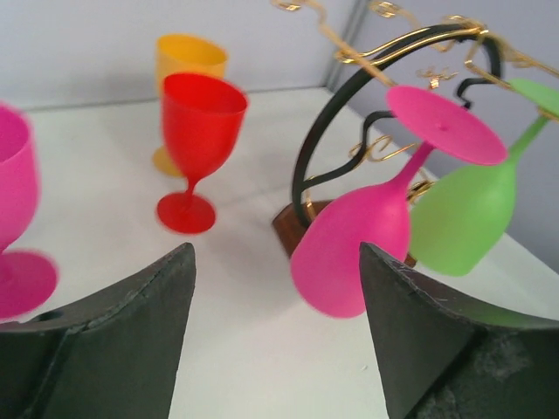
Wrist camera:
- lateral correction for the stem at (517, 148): Right by 20 cm
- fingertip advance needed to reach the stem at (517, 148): 14 cm
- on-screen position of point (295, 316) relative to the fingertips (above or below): Below
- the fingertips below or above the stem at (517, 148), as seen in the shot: Below
